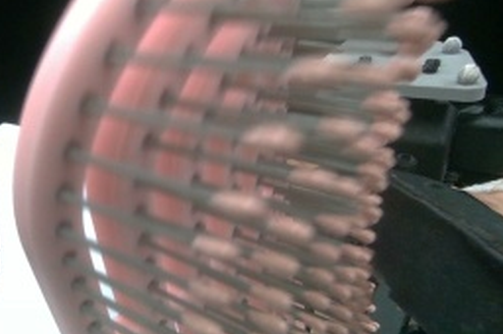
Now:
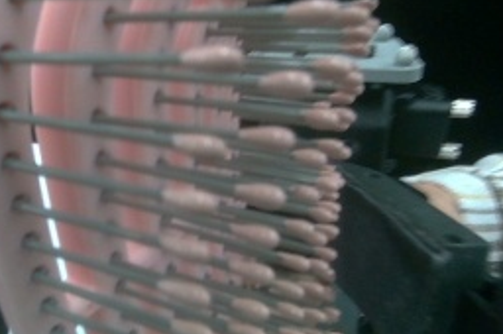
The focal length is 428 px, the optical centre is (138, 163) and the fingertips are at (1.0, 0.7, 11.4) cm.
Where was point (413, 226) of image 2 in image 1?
[499, 245]
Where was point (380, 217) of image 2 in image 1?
[455, 233]
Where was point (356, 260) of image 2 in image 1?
[420, 274]
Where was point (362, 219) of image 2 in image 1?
[427, 233]
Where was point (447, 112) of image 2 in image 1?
out of view
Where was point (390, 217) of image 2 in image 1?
[467, 233]
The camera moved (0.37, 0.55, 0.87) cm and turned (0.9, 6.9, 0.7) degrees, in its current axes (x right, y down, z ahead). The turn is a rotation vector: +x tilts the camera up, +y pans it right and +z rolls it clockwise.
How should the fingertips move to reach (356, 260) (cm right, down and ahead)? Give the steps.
Match in image 1: (420, 274)
Lens distortion: small, but the shift is too small to rely on once the turn is undone
Depth by eye ≈ 8.9 cm
Right of the camera = (x - centre x) × depth / focal length = (356 - 138) × 8.9 / 428 = 4.5 cm
Down from the camera = (y - centre y) × depth / focal length = (260 - 163) × 8.9 / 428 = 2.0 cm
From the fingertips = (right, down, depth) - fingertips = (4.5, 2.0, 8.9) - (1.0, 0.7, 11.4) = (3.5, 1.3, -2.5) cm
If I closed now, would that point be between the fingertips? maybe
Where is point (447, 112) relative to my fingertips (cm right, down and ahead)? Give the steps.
Match in image 1: out of view, so can't triangulate
Depth by eye ≈ 13.9 cm
Right of the camera = (x - centre x) × depth / focal length = (447 - 138) × 13.9 / 428 = 10.0 cm
Down from the camera = (y - centre y) × depth / focal length = (112 - 163) × 13.9 / 428 = -1.7 cm
From the fingertips = (right, down, depth) - fingertips = (10.0, -1.7, 13.9) - (1.0, 0.7, 11.4) = (9.0, -2.4, 2.5) cm
If I closed now, would that point be between the fingertips? no
